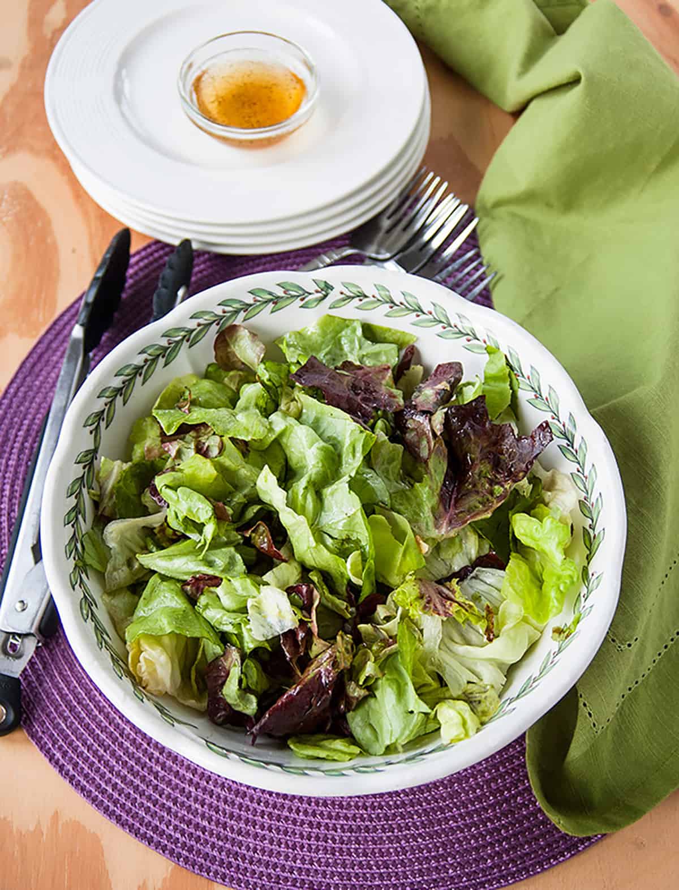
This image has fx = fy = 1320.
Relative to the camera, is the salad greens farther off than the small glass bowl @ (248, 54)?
no

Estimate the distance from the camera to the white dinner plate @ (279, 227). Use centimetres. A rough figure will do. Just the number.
75

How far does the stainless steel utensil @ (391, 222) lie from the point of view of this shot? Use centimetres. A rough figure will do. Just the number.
78

